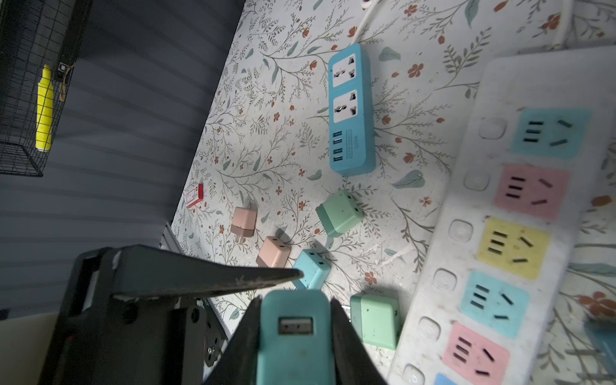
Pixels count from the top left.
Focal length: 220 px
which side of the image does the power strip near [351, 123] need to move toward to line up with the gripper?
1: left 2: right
1: left
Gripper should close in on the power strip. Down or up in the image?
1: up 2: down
1: up
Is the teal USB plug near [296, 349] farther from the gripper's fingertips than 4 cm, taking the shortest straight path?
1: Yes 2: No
2: No
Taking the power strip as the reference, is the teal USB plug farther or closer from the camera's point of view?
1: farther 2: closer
2: closer
